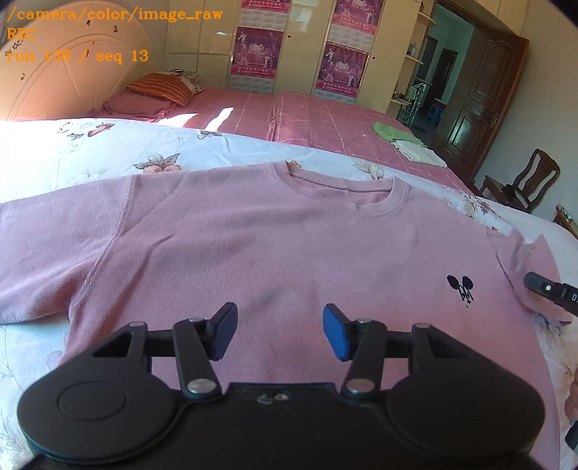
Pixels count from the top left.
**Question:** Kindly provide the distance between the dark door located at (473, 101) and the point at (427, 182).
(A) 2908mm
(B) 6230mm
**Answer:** (A) 2908mm

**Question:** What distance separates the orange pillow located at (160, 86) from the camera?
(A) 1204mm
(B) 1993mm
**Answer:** (A) 1204mm

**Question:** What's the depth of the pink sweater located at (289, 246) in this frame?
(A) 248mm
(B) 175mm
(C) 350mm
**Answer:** (A) 248mm

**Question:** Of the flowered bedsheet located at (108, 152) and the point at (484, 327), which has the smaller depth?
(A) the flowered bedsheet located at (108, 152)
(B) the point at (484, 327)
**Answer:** (B) the point at (484, 327)

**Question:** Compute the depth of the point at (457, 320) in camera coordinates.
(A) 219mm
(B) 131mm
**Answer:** (A) 219mm

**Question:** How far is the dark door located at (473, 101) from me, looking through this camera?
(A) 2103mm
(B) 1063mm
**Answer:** (A) 2103mm

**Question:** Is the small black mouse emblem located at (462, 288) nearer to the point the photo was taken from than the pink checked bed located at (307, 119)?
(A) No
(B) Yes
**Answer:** (B) Yes

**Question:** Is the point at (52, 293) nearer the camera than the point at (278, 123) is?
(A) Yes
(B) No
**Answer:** (A) Yes

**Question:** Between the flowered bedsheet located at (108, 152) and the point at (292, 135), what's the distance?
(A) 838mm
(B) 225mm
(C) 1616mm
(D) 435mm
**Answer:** (A) 838mm

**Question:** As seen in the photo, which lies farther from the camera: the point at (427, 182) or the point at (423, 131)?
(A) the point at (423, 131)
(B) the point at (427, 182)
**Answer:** (A) the point at (423, 131)

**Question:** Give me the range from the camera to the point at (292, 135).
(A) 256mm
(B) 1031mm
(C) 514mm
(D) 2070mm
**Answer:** (B) 1031mm

